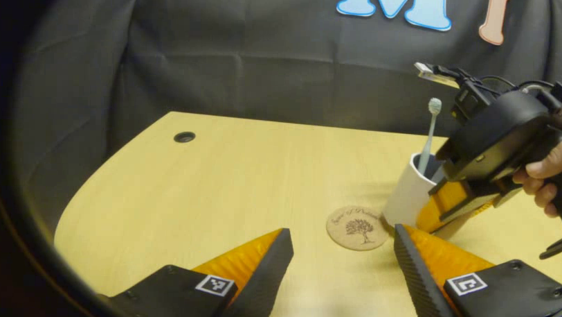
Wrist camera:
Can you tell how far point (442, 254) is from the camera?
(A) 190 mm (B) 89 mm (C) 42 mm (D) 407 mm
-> (B)
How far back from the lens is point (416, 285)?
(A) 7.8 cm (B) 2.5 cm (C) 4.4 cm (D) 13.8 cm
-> (A)
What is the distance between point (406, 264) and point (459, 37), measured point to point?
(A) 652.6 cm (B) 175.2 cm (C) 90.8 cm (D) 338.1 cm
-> (C)
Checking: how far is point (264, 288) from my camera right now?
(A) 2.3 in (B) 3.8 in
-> (B)
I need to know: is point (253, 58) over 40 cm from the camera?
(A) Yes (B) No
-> (A)
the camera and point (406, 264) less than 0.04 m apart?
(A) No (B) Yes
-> (A)
